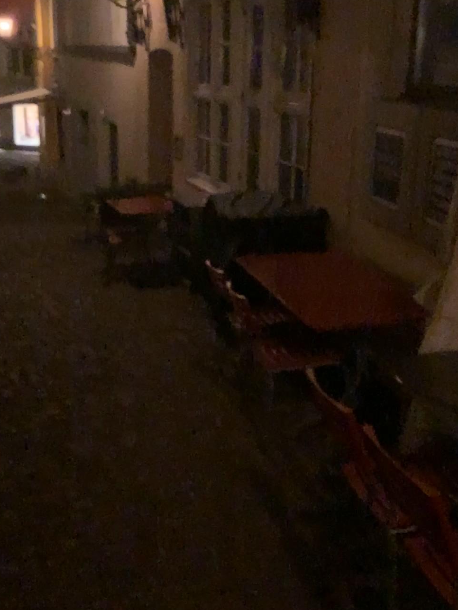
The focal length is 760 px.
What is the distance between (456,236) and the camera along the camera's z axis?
2.76 meters

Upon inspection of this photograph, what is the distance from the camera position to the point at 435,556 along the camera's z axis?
6.60 ft

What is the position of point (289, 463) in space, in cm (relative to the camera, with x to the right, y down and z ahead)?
(28, 73, 356)

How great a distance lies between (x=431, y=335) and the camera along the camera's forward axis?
9.04 feet

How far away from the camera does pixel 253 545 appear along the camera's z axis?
9.47ft

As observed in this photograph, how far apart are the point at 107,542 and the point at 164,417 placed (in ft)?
4.03

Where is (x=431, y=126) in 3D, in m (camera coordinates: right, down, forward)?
(1.06, -0.94, 3.96)

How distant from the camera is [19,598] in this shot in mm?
2611

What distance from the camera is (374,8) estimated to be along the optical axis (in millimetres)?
4766

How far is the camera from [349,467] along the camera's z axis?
2.34 m

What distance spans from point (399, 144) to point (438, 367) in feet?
6.83

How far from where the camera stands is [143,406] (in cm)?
429

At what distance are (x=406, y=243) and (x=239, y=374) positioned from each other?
4.16 feet

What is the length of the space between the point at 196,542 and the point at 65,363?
2.35 meters

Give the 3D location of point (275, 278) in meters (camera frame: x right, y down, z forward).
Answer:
(0.26, -0.15, 4.35)

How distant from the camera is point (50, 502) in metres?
3.25
